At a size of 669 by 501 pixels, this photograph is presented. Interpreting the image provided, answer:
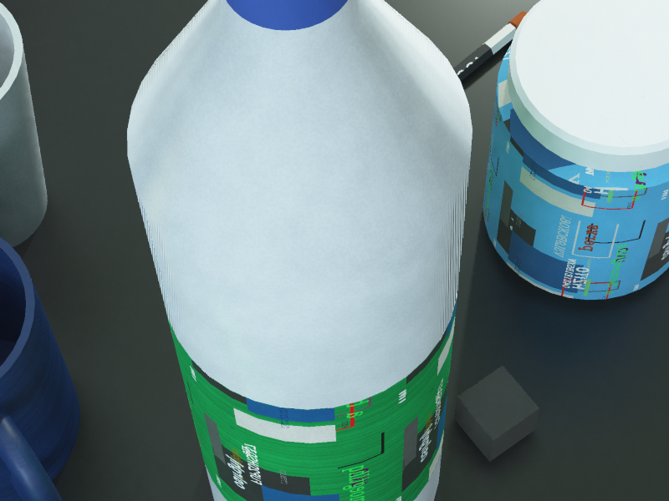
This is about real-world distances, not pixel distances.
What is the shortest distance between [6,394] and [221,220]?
18.5cm

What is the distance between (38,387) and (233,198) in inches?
8.12

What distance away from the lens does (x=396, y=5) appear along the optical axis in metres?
0.72

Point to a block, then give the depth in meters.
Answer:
(496,412), 0.600 meters

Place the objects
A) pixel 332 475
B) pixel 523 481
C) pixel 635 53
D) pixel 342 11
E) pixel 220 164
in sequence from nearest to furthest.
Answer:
pixel 342 11, pixel 220 164, pixel 332 475, pixel 635 53, pixel 523 481

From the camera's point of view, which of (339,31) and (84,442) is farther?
(84,442)

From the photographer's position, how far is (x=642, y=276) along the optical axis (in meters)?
0.63

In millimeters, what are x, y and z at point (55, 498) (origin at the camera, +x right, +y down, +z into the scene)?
(-93, 83, 541)

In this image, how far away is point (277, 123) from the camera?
366mm

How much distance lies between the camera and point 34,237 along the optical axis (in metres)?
0.67

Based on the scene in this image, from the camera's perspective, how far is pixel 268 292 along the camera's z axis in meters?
0.40

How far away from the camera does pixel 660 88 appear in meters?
0.56

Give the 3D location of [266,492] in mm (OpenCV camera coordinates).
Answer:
(-22, 79, 526)

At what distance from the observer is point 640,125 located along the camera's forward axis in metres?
0.55

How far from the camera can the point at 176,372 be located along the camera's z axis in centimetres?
63.5

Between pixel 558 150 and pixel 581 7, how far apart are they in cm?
5.6

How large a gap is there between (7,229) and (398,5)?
20.1 centimetres

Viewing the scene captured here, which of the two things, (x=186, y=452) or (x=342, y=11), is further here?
(x=186, y=452)
